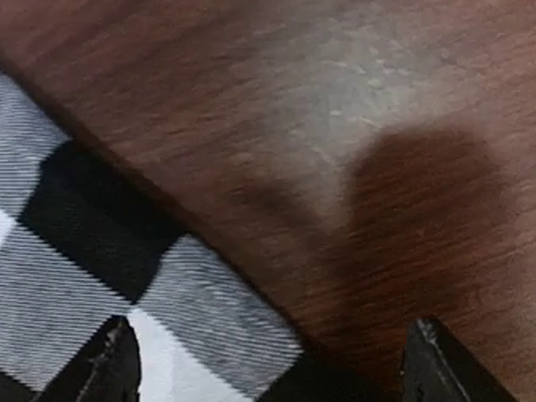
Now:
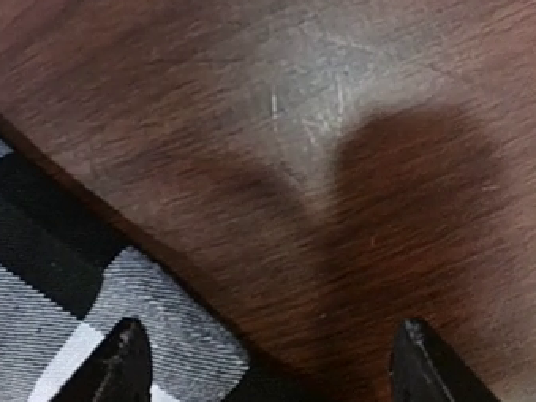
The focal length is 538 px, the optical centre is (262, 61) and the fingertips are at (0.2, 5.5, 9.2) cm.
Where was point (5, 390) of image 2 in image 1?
[50, 373]
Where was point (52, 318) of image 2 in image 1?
[105, 303]
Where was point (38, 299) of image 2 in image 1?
[92, 284]
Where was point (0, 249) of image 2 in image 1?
[56, 234]
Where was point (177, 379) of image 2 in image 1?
[230, 362]
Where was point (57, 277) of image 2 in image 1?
[113, 263]
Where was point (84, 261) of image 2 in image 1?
[141, 248]
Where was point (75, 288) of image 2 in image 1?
[130, 274]
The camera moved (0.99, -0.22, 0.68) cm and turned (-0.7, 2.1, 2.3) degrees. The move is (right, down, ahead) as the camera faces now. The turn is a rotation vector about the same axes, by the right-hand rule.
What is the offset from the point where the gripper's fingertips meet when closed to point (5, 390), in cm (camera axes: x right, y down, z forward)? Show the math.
Match in image 1: (50, 373)
Lens distortion: too large to triangulate
Depth by eye: about 11.0 cm
Right of the camera: about -6.7 cm
Down from the camera: about 8.5 cm
Offset = (right, down, depth) - fingertips = (-6.7, 8.5, 11.0) - (0.2, 5.5, 9.2) = (-6.9, 3.0, 1.8) cm
Between the fingers? no
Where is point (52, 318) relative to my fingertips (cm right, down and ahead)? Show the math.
Match in image 1: (105, 303)
Lens distortion: too large to triangulate
Depth by eye: about 11.3 cm
Right of the camera: about -5.1 cm
Down from the camera: about 6.2 cm
Offset = (right, down, depth) - fingertips = (-5.1, 6.2, 11.3) - (0.2, 5.5, 9.2) = (-5.3, 0.7, 2.1) cm
Between the fingers? no
